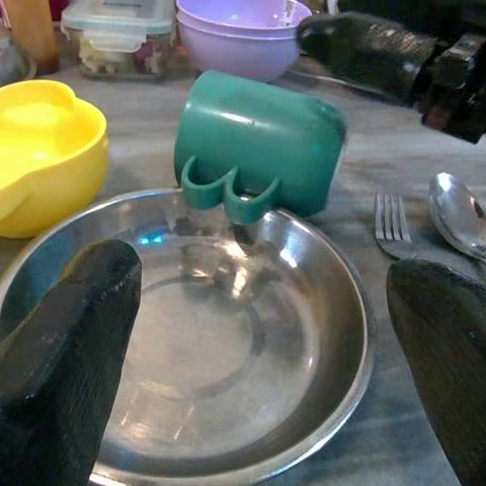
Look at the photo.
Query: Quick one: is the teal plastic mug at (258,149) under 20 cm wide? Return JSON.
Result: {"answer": true}
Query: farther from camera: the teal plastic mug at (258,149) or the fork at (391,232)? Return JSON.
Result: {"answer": "fork"}
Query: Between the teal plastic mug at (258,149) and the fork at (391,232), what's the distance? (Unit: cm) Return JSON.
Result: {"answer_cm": 11.3}
